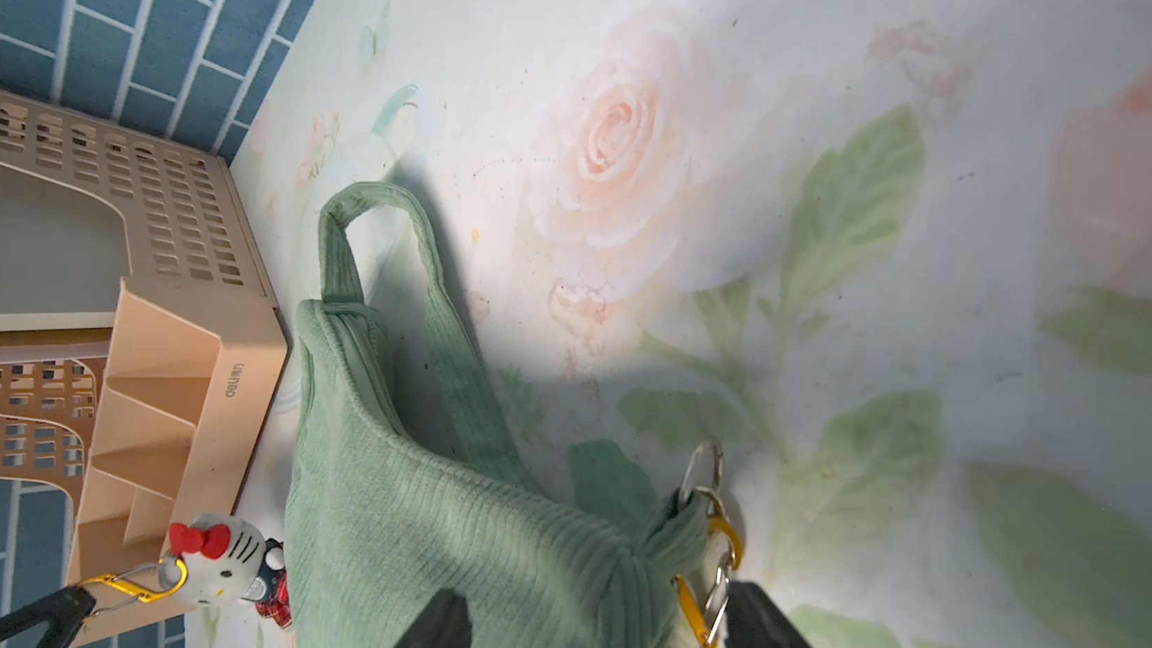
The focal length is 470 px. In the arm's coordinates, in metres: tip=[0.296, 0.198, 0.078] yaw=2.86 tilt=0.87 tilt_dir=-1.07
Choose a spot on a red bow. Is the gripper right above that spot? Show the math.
Red bow: pixel (192, 541)
Where the gripper would land: (719, 537)
Offset right in the image ~ -0.300 m
Offset up in the image ~ -0.043 m
Image right, in the arm's axes = (cos(yaw), sin(yaw)) = (cos(2.86), sin(2.86)) = (-0.961, 0.278)
Image up, in the arm's axes = (-sin(yaw), cos(yaw)) = (-0.278, -0.961)
Move = offset right * image right + offset up * image up = -0.300 * (-0.961, 0.278) + (-0.043) * (-0.278, -0.961) = (0.300, -0.042) m
Goal = tip + move = (0.296, 0.198) + (0.300, -0.042) = (0.596, 0.156) m
Distance to move = sqrt(0.300**2 + (-0.042)**2) = 0.303 m
Lined up (within 0.02 m)? 0.303 >= 0.02, so no
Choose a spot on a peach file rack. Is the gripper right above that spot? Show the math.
Peach file rack: pixel (197, 353)
Where the gripper would land: (719, 537)
Offset right in the image ~ -0.415 m
Offset up in the image ~ 0.068 m
Image right, in the arm's axes = (cos(yaw), sin(yaw)) = (cos(2.86), sin(2.86)) = (-0.961, 0.278)
Image up, in the arm's axes = (-sin(yaw), cos(yaw)) = (-0.278, -0.961)
Move = offset right * image right + offset up * image up = -0.415 * (-0.961, 0.278) + 0.068 * (-0.278, -0.961) = (0.380, -0.181) m
Goal = tip + move = (0.296, 0.198) + (0.380, -0.181) = (0.676, 0.017) m
Distance to move = sqrt(0.380**2 + (-0.181)**2) = 0.421 m
Lined up (within 0.02 m)? 0.421 >= 0.02, so no
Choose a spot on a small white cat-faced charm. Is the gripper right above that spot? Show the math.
Small white cat-faced charm: pixel (234, 561)
Where the gripper would land: (719, 537)
Offset right in the image ~ -0.297 m
Offset up in the image ~ -0.058 m
Image right, in the arm's axes = (cos(yaw), sin(yaw)) = (cos(2.86), sin(2.86)) = (-0.961, 0.278)
Image up, in the arm's axes = (-sin(yaw), cos(yaw)) = (-0.278, -0.961)
Move = offset right * image right + offset up * image up = -0.297 * (-0.961, 0.278) + (-0.058) * (-0.278, -0.961) = (0.302, -0.027) m
Goal = tip + move = (0.296, 0.198) + (0.302, -0.027) = (0.598, 0.171) m
Distance to move = sqrt(0.302**2 + (-0.027)**2) = 0.303 m
Lined up (within 0.02 m)? 0.303 >= 0.02, so no
